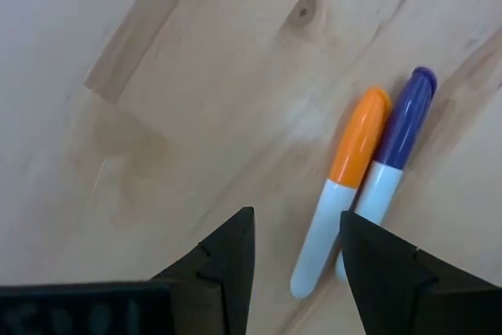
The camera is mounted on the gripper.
sideways offset of the orange-capped marker at pixel [340, 190] from fingertips - Right by 15 mm.
L/R of the purple-capped marker at pixel [393, 148] w.r.t. gripper - Right.
estimated depth of the orange-capped marker at pixel [340, 190] - 112 mm.
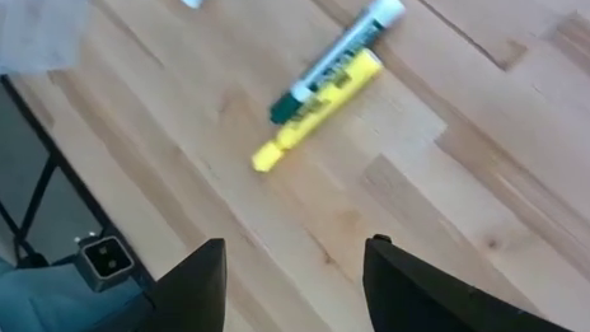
sideways offset of the yellow marker at pixel [317, 115] from fingertips - Right by 29 mm.
estimated depth of the yellow marker at pixel [317, 115] - 301 mm.
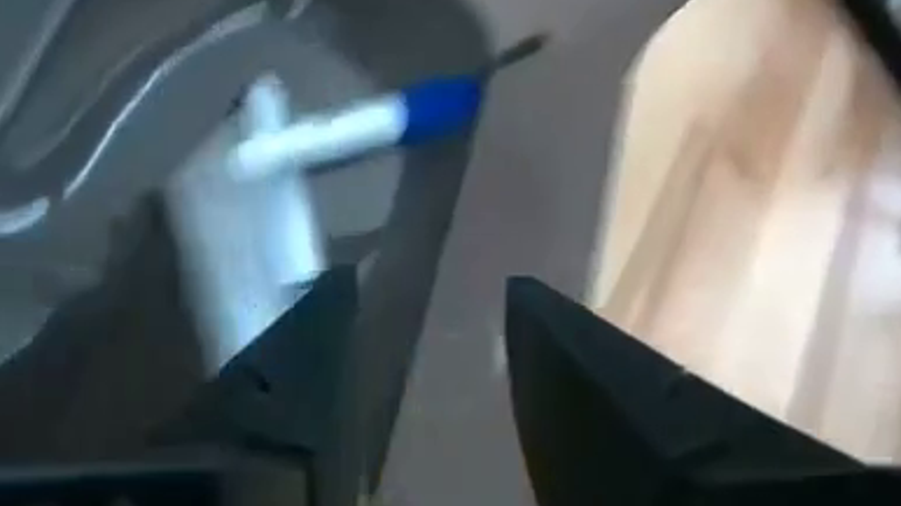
sideways offset of the bin at pixel [89, 169] from fingertips - Left by 78 mm.
estimated depth of the blue cap at pixel [442, 106] - 232 mm.
